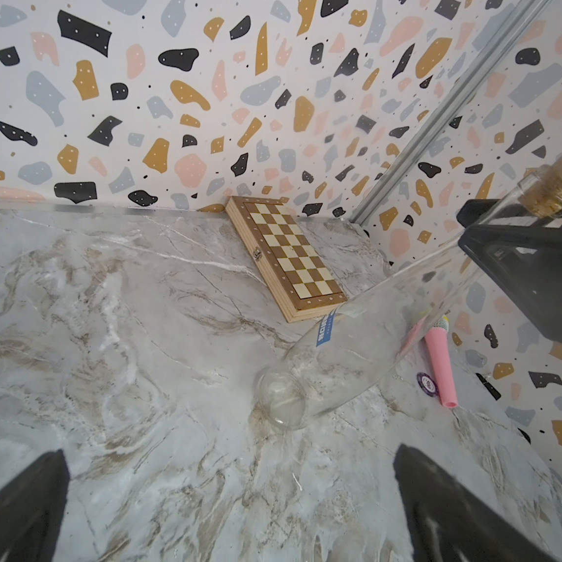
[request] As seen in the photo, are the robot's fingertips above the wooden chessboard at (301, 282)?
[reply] no
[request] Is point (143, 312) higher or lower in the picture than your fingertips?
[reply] higher
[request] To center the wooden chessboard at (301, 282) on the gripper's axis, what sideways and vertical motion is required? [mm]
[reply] right 112, down 155
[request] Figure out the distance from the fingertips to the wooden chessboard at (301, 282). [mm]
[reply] 448
